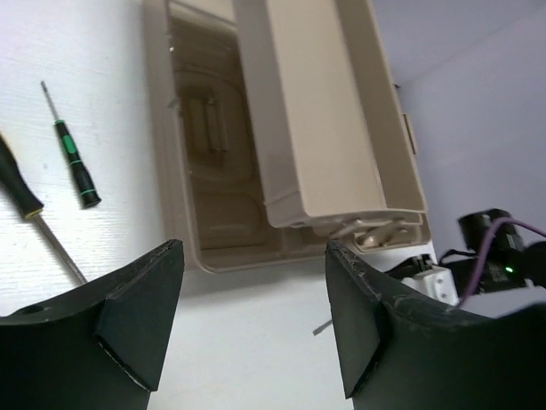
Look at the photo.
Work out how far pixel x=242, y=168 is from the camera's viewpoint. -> Relative to the camera, pixel x=242, y=168 sits at a depth of 51.7 centimetres.
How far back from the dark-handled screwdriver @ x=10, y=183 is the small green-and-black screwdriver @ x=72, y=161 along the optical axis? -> Compared with the dark-handled screwdriver @ x=10, y=183, the small green-and-black screwdriver @ x=72, y=161 is farther from the lens by 4.8 centimetres.
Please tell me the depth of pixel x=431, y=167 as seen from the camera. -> In this image, the depth of pixel x=431, y=167 is roughly 89.5 centimetres.
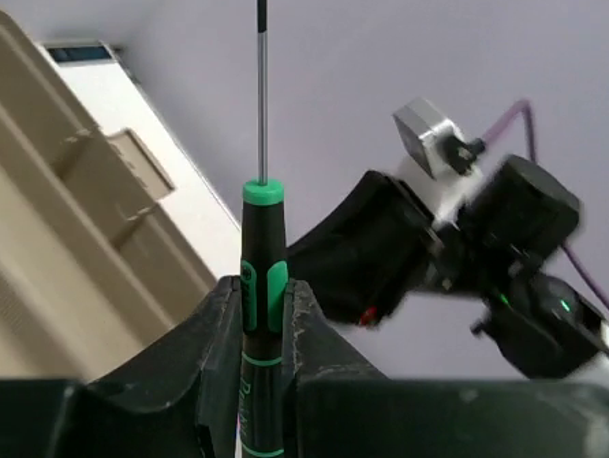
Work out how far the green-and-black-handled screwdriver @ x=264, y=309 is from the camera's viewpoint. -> Relative to the camera, the green-and-black-handled screwdriver @ x=264, y=309 sits at a depth of 13.3 centimetres.
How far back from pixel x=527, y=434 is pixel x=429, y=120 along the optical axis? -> Compared with pixel x=527, y=434, pixel x=429, y=120 is farther from the lens by 31.8 centimetres.
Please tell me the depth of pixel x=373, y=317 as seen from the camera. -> In this image, the depth of pixel x=373, y=317 is roughly 38.6 centimetres.
